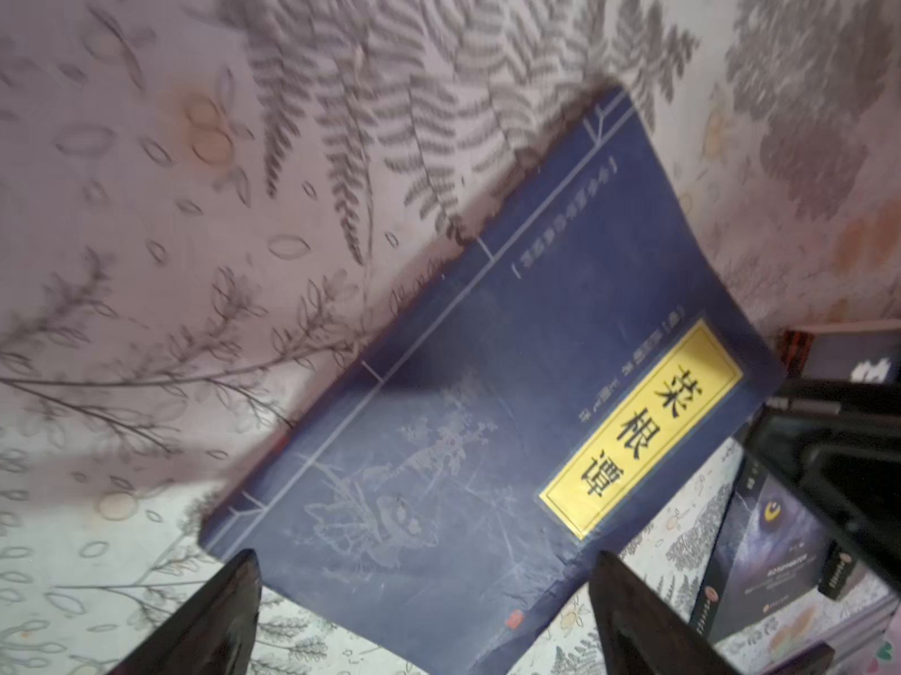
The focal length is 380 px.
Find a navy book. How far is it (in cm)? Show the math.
Pixel: (508, 434)
Endpoints: (336, 622), (693, 237)
Apparent size = √((693 - 336)² + (622 - 237)²) = 525 px
Actual size ≈ 19.9 cm
Depth = focal length · actual size / apparent size = 380 · 19.9 / 525 = 14.4 cm
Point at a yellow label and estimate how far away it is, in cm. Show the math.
Pixel: (696, 373)
Endpoints: (557, 515), (722, 347)
Apparent size = √((722 - 557)² + (515 - 347)²) = 235 px
Actual size ≈ 10.4 cm
Depth = focal length · actual size / apparent size = 380 · 10.4 / 235 = 16.8 cm
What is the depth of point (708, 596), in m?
0.252
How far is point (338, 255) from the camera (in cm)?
10.8
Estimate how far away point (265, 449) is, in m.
0.114
